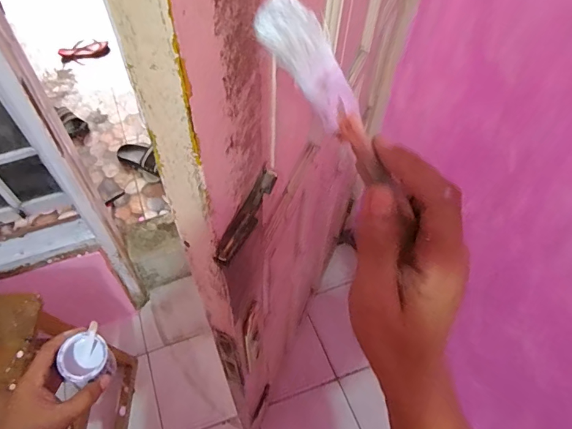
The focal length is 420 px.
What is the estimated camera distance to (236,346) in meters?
0.548

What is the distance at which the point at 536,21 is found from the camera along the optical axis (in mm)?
729

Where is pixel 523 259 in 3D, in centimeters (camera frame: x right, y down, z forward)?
(47.3, 9.0, 92.6)

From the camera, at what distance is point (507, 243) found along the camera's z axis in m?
0.953

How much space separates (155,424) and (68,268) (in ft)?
2.146

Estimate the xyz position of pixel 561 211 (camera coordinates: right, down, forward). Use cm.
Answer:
(46.9, -0.7, 79.5)

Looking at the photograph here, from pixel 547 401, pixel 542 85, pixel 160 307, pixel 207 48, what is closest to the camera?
pixel 207 48

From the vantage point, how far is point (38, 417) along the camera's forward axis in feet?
1.439

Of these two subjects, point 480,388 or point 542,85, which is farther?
point 480,388

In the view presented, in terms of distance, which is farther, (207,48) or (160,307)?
(160,307)

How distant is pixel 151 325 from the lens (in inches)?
62.19

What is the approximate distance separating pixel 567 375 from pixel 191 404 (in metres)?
1.108

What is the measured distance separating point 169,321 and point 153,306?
116 millimetres

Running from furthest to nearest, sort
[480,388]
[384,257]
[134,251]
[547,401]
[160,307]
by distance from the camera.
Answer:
1. [160,307]
2. [134,251]
3. [480,388]
4. [547,401]
5. [384,257]

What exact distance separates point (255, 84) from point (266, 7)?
0.082 m

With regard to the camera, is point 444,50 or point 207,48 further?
point 444,50

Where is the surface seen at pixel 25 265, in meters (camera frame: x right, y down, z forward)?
(-0.796, 0.158, 1.185)

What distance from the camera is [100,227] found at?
1179 mm

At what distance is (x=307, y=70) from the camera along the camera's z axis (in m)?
0.204

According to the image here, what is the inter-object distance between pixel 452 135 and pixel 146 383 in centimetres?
131.0

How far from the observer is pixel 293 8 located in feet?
0.653

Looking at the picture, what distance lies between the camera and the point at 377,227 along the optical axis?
0.241 metres
